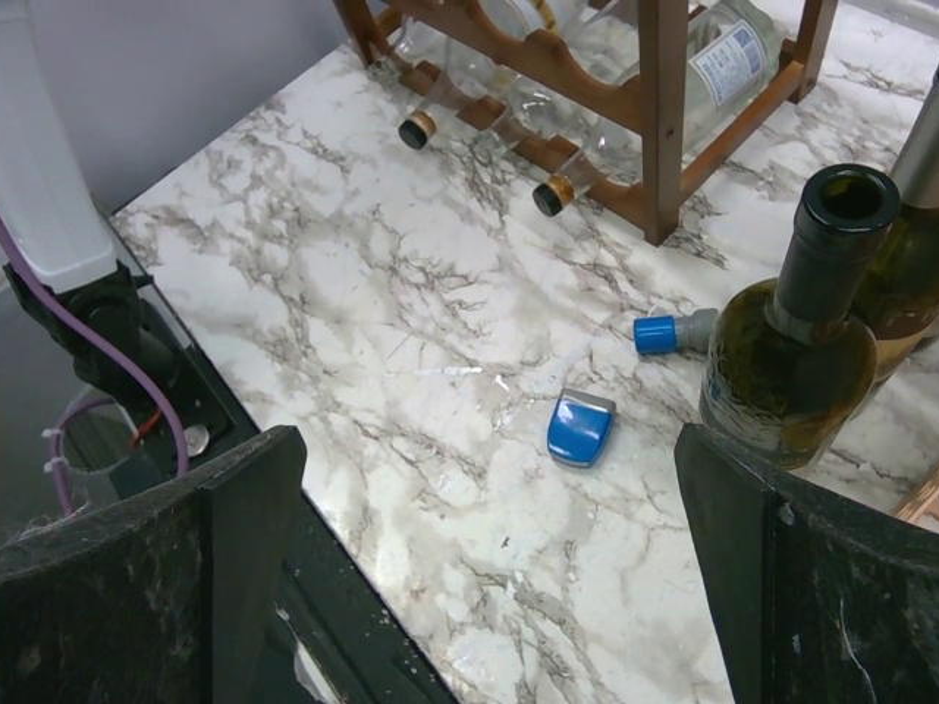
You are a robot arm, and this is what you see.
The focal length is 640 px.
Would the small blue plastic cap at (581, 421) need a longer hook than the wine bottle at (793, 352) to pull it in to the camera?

yes

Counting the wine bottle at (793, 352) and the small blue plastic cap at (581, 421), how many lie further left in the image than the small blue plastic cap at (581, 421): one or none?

none

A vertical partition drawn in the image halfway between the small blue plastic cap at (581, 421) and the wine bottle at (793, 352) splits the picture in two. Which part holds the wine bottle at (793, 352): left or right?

right

